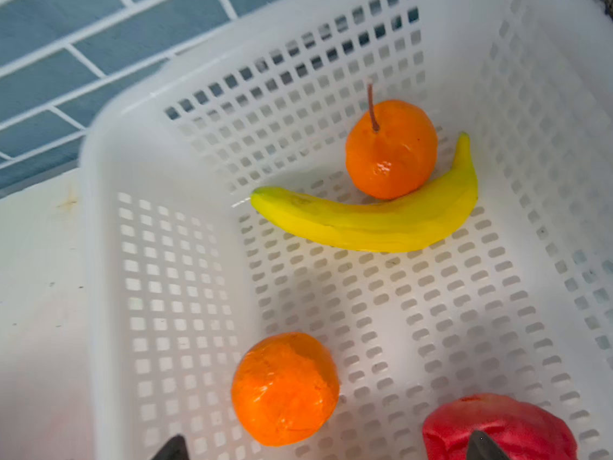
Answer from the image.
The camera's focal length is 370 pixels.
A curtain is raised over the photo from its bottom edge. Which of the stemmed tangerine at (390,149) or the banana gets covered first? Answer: the banana
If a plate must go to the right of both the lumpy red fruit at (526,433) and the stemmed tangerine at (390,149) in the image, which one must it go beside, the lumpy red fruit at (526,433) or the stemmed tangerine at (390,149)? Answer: the lumpy red fruit
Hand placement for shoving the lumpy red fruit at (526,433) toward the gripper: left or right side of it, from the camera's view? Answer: right
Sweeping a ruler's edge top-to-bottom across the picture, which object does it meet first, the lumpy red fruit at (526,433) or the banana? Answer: the banana
